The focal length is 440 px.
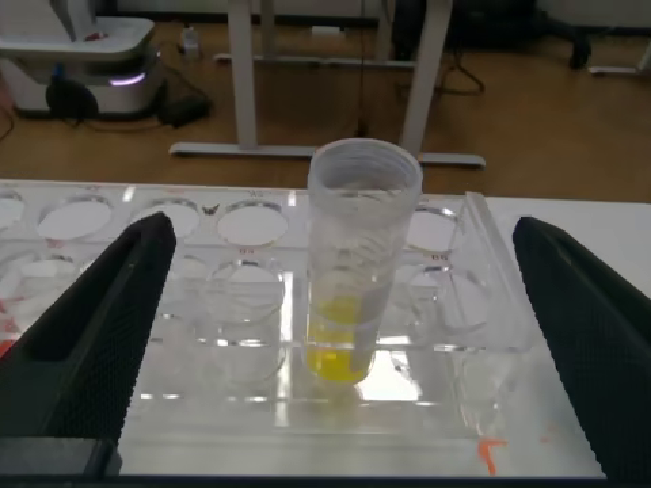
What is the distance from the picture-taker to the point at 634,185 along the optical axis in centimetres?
167.6

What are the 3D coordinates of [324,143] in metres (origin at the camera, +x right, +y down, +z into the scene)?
(-0.003, -0.404, 1.769)

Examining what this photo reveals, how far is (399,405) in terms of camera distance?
7.83 inches

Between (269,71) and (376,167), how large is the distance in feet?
7.674

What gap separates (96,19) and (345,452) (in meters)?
2.223

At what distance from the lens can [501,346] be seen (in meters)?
0.141

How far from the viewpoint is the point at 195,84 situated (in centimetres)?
211.4

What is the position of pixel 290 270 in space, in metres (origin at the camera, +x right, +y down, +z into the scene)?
(-0.013, 0.010, 0.165)

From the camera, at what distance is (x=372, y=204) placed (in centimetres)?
10.6

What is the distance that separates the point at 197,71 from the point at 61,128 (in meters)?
0.764

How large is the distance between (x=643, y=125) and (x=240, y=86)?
184.1cm

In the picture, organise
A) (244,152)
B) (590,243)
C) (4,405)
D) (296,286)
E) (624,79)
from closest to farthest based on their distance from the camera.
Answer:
(4,405) → (296,286) → (590,243) → (244,152) → (624,79)

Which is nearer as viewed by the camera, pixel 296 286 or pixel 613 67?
pixel 296 286

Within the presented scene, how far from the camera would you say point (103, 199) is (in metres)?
0.184

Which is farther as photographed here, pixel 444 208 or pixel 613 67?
pixel 613 67

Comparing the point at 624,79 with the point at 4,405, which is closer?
the point at 4,405

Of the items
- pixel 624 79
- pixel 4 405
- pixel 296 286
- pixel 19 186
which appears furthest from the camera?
pixel 624 79

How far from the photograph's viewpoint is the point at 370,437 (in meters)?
0.189

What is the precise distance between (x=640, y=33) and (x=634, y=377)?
12.632 ft

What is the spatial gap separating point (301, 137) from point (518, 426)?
1692mm

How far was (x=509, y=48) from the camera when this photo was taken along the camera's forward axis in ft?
8.937

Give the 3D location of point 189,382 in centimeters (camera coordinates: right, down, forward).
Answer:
(-6.4, 6.5, 20.3)

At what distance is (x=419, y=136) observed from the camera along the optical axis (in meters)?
1.597
